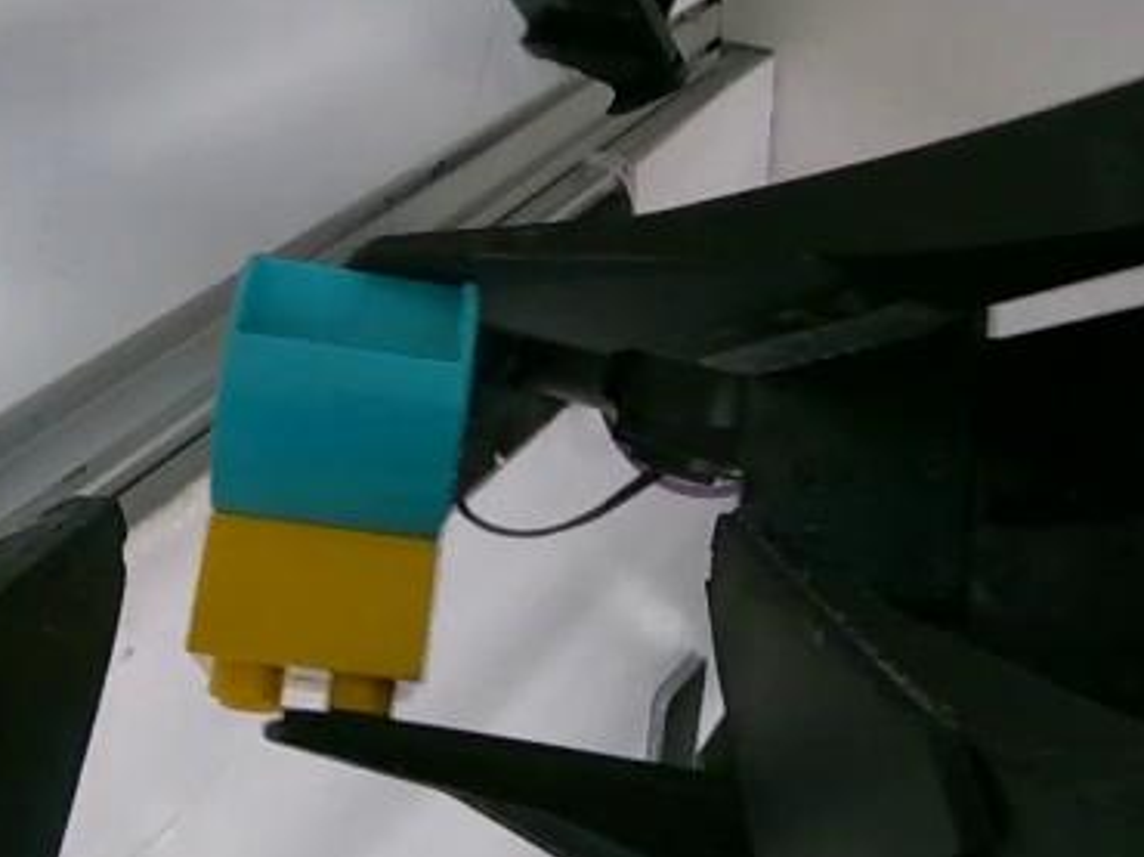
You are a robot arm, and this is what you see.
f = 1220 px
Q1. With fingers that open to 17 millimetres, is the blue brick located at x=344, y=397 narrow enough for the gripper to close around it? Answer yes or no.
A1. no

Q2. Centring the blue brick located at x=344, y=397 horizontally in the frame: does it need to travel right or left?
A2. right

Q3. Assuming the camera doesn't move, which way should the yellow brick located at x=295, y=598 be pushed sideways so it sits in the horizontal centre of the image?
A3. right

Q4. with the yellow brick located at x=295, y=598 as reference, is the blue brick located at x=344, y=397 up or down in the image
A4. up

